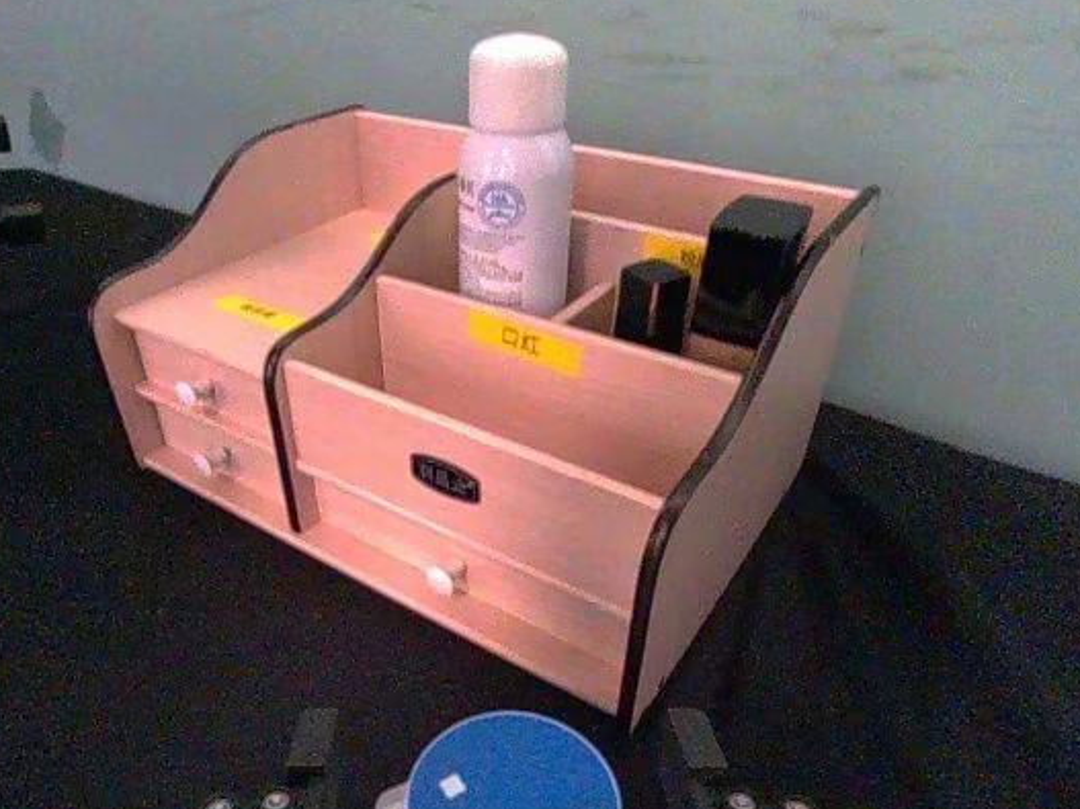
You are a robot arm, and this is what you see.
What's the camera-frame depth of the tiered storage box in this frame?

27.4 cm.

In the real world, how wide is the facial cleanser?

4.3 cm.

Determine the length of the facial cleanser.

9.6 cm.

